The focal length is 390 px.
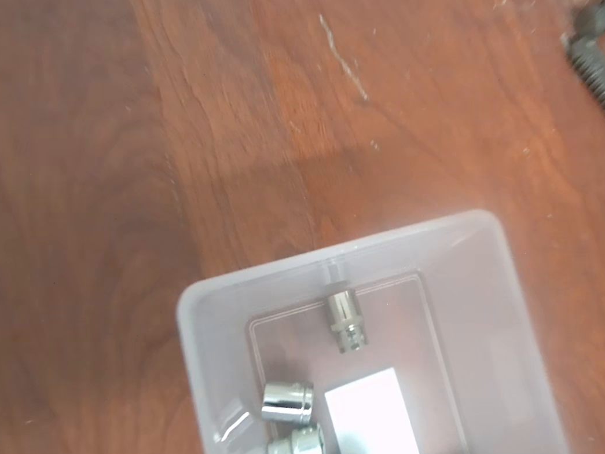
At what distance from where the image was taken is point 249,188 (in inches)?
8.38

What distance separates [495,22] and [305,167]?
0.153 meters

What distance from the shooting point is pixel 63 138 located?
22.1cm

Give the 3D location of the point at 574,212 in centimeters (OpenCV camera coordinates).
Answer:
(16.2, -0.8, 20.7)

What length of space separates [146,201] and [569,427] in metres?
0.247

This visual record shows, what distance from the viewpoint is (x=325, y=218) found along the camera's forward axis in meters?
0.209

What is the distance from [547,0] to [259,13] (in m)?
0.186

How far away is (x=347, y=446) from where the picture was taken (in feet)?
0.593

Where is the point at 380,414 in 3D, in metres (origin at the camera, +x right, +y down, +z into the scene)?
(0.039, 0.087, 0.183)

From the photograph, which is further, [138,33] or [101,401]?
[138,33]

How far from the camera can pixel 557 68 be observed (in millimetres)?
228

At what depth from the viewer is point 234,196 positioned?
0.212m

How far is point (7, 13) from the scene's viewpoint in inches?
9.44

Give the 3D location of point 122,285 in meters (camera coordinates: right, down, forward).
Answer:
(-0.082, 0.027, 0.203)

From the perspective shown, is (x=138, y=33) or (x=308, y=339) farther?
(x=138, y=33)

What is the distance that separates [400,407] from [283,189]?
0.121 meters

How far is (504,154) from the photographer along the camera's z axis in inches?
8.54

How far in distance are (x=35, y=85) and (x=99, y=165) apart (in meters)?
0.051

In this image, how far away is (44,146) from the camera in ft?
0.720

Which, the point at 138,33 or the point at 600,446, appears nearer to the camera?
the point at 600,446

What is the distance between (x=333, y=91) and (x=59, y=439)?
20.5 centimetres
